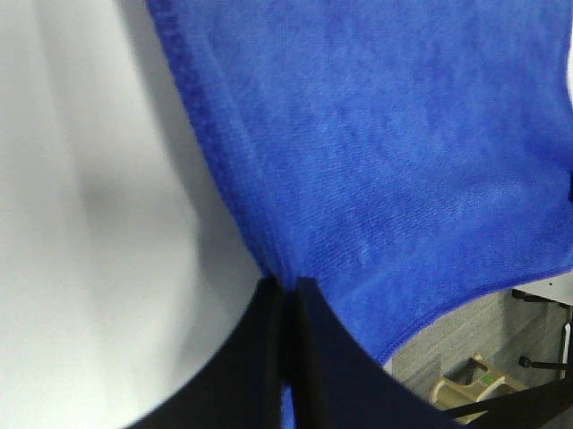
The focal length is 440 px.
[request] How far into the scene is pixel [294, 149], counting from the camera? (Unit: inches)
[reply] about 6.0 inches
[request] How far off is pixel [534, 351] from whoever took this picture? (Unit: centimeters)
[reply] about 215.4 centimeters
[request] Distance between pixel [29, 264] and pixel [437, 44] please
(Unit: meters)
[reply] about 0.186 meters
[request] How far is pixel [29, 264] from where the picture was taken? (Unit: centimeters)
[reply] about 12.0 centimeters
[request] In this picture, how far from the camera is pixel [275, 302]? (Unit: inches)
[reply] about 4.0 inches
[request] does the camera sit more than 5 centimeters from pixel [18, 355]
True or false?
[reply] true
